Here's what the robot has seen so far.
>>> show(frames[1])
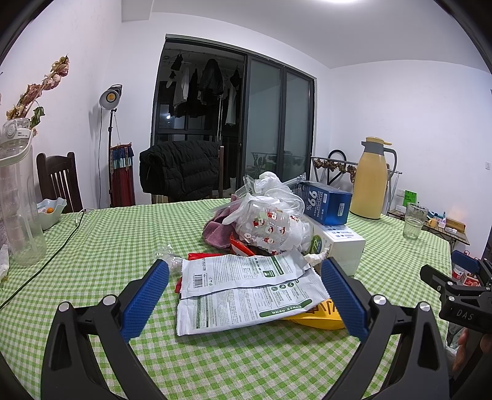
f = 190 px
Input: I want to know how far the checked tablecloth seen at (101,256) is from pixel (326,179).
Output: 3.234 meters
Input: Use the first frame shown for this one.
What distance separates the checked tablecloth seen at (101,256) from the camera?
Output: 0.281 meters
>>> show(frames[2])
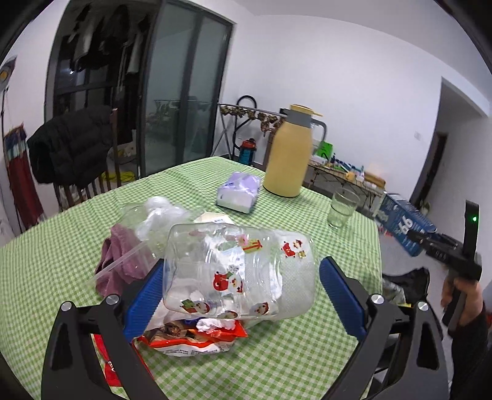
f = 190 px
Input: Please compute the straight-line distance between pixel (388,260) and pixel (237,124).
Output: 2.891 meters
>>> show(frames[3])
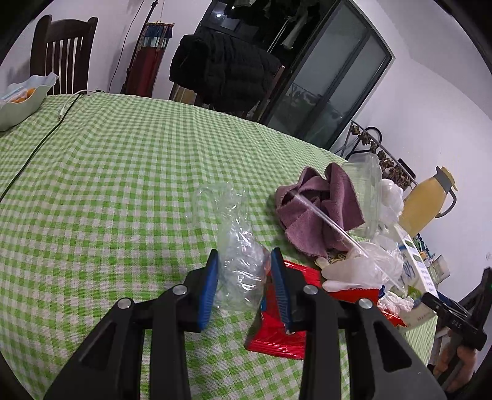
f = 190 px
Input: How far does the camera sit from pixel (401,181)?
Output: 1.648 meters
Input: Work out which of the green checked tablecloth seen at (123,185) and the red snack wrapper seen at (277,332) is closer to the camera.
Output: the red snack wrapper
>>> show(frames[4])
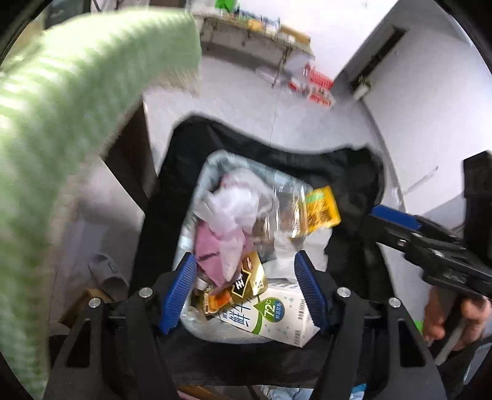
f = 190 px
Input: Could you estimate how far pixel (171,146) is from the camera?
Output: 0.388 meters
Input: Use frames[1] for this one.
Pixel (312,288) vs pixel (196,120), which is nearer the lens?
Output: pixel (312,288)
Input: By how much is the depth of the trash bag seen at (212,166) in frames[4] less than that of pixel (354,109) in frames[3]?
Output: 1.850 meters
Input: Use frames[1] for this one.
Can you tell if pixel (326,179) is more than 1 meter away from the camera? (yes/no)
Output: yes
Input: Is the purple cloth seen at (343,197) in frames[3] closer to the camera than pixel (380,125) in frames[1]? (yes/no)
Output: yes
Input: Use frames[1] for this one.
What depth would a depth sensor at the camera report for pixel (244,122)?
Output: 2.166 meters
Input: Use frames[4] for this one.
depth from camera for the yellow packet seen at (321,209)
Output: 0.284 meters
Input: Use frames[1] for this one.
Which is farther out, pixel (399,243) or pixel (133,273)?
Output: pixel (399,243)
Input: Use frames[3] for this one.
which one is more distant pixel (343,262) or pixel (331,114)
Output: pixel (331,114)
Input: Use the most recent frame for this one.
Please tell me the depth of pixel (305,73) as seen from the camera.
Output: 1.465 meters
